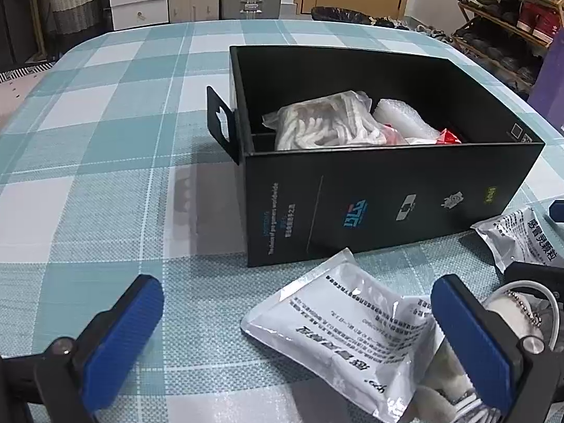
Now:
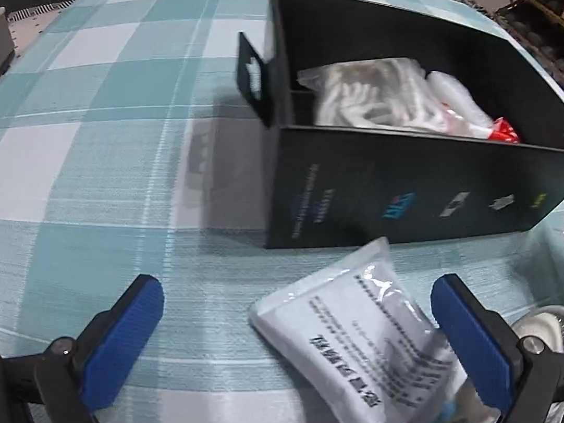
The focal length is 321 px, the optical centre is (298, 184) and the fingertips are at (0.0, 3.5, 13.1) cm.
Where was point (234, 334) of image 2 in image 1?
[228, 341]
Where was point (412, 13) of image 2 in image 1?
[362, 51]
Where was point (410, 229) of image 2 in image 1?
[372, 236]
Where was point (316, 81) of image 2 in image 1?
[277, 122]
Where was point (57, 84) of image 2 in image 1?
[49, 143]
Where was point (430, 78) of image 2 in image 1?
[379, 105]
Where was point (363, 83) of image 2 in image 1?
[316, 117]
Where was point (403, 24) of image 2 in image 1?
[354, 62]
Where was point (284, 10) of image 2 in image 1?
[242, 64]
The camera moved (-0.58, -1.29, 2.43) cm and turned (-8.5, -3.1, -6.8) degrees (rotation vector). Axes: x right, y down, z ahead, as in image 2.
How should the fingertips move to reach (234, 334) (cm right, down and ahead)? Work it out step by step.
In image 1: (228, 341)
Lens distortion: large, but it has little effect on this depth
With the camera's turn undone = (228, 341) rotated by (8.5, 3.1, 6.8) degrees = (235, 277)
Disparity in y = 277 - 334 = -57 px
Pixels from centre = 277 - 184 = 93 px
Depth = (focal length * move down - pixels from centre * move ahead) / disparity = (321 * (-1.29) - 93 * 2.43) / (-57) = (-414.09 - 225.99) / (-57) = -640.08 / (-57) = 11.2 cm
Right of the camera: about -2.5 cm
Down from the camera: about 5.8 cm
From the fingertips = (right, down, depth) - fingertips = (-2.5, 5.8, 11.2) - (0.0, 3.5, 13.1) = (-2.5, 2.3, -1.9) cm
Would closing now pinch that exact spot? maybe
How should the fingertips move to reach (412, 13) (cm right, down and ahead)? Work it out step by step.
In image 1: (362, 51)
Lens distortion: too large to triangulate
Depth by eye: about 17.0 cm
Right of the camera: about 7.1 cm
Down from the camera: about -10.6 cm
From the fingertips = (right, down, depth) - fingertips = (7.1, -10.6, 17.0) - (0.0, 3.5, 13.1) = (7.1, -14.1, 3.9) cm
Would closing now pinch that exact spot? no
